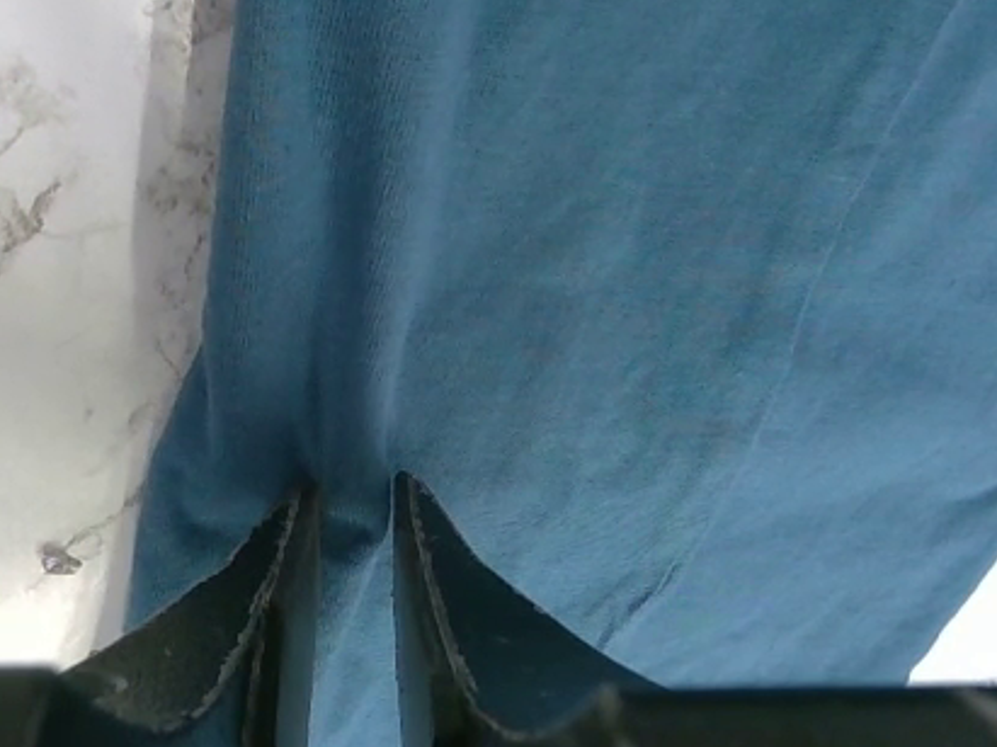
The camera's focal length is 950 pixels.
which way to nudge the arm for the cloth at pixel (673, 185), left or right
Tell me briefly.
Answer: That's right.
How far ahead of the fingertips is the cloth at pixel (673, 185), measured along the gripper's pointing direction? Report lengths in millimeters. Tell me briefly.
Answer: Still 39mm.
